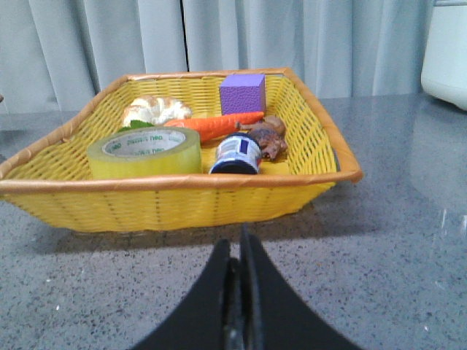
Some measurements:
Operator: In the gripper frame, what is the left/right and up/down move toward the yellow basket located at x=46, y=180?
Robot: You'd move 13.6cm left and 2.9cm down.
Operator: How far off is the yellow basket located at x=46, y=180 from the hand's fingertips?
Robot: I'd put it at 19.8cm.
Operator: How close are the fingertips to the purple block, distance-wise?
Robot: My estimate: 41.9cm.
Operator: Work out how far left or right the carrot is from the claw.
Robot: Best guess: 3.1cm left.
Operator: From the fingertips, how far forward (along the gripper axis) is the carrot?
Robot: That'd be 36.2cm.
